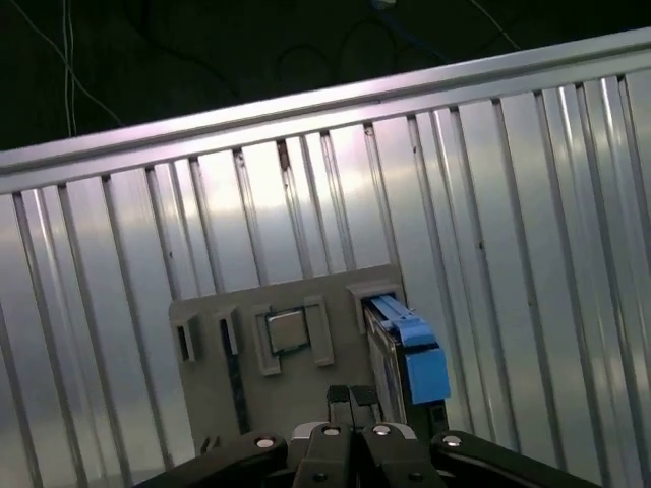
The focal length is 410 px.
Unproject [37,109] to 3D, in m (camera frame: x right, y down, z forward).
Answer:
(-0.842, -0.411, 1.175)

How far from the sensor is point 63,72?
3.830ft

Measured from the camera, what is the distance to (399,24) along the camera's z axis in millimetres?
1176

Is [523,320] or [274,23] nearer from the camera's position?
[523,320]

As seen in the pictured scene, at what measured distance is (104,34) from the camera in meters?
1.159

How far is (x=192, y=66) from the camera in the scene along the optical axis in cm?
116.4

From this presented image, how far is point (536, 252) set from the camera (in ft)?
1.216

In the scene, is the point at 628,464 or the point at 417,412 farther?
the point at 628,464

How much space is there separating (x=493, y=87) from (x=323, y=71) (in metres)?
0.904

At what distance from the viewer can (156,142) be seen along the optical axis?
1.196 ft

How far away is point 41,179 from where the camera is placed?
0.356 metres

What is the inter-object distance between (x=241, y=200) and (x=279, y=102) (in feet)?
0.309

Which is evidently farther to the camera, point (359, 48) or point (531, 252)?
point (359, 48)

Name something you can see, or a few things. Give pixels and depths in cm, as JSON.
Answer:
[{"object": "bright blue carrier", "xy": [416, 356], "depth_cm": 20.7}]

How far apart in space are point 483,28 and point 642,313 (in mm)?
1097

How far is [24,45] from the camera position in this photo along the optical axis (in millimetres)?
1167

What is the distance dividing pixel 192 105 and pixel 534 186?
105.0cm

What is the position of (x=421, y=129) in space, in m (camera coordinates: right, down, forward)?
(0.089, -0.108, 0.364)
